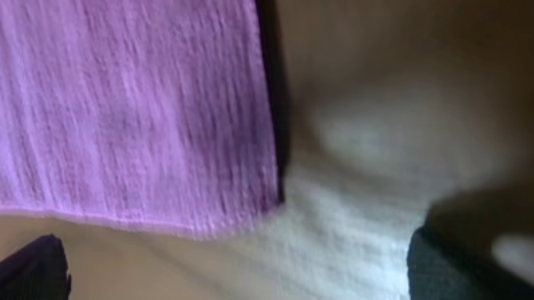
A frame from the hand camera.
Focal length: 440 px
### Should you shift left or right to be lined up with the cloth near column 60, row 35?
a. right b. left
b

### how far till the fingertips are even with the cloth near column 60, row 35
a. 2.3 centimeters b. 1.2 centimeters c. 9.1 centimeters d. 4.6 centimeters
c

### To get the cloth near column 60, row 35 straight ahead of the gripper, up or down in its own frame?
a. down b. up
b

